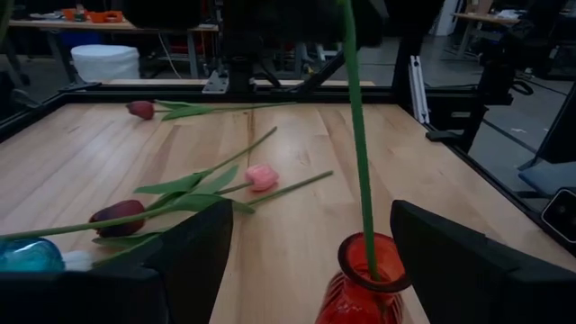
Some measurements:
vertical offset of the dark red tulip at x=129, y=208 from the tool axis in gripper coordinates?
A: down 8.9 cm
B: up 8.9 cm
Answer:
A
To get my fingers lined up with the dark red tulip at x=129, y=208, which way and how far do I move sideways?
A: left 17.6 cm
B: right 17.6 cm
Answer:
A
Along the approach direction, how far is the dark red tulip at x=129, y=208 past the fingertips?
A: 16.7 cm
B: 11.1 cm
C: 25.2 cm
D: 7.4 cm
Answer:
A
